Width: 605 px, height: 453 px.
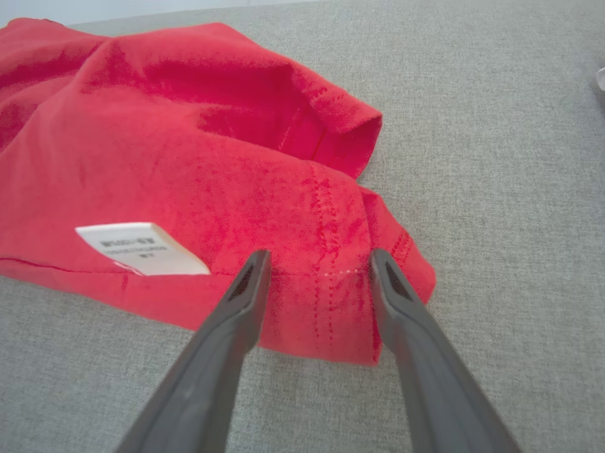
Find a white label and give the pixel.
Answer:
(142, 249)

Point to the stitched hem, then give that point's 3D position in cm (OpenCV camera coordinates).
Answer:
(331,296), at (1.0, 2.4, 10.7)

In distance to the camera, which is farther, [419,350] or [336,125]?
[336,125]

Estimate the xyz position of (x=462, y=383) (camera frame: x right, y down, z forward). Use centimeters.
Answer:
(3.2, 3.2, 5.9)

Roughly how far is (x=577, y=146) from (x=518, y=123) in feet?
0.105

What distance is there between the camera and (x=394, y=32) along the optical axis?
230 millimetres

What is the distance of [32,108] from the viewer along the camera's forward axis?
17.2 cm

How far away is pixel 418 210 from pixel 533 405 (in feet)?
0.290

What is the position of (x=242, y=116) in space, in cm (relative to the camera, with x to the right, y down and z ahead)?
(-2.6, -4.7, 13.6)

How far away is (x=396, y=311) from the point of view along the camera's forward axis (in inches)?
3.10

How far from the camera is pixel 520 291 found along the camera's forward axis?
12.0 centimetres

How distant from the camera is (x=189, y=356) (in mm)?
70

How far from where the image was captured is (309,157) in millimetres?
147

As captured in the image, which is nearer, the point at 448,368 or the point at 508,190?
the point at 448,368

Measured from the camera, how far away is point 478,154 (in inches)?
6.11

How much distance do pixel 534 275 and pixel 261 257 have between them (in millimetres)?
114

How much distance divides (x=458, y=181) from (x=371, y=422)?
115 mm

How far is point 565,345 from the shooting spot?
109 mm
